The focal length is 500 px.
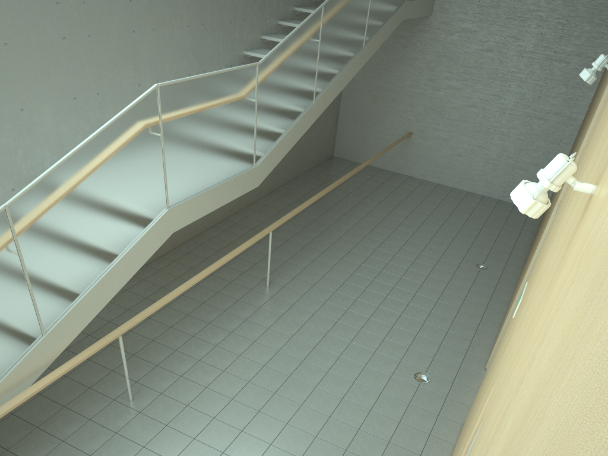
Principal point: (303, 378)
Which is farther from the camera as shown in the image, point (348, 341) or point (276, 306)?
point (276, 306)

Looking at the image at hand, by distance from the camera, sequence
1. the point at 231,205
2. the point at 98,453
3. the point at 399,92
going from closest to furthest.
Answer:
the point at 98,453
the point at 231,205
the point at 399,92

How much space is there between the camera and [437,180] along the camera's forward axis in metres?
10.7

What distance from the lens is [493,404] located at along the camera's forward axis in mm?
1998

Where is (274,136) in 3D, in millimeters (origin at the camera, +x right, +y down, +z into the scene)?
(-348, -2818, 5856)

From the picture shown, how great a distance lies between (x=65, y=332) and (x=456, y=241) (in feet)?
22.1

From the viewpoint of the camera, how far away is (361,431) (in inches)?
198

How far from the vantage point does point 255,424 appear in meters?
4.96

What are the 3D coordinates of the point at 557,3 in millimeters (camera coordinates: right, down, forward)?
(4172, -6191, 8311)

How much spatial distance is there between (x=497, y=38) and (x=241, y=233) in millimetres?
5830

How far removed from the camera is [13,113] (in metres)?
4.62

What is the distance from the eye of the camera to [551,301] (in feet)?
4.53

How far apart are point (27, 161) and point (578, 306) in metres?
5.50

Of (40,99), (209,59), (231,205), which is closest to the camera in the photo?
(40,99)

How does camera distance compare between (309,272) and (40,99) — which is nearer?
(40,99)

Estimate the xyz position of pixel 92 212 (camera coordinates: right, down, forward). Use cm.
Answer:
(-163, -128, 388)

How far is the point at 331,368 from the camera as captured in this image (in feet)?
18.8

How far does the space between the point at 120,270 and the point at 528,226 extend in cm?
795

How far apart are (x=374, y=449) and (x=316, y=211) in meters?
5.59

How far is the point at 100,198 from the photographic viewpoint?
12.8 ft

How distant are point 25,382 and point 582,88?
32.6ft

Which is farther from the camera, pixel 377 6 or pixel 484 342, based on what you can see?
pixel 377 6

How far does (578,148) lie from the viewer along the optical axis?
4848 millimetres
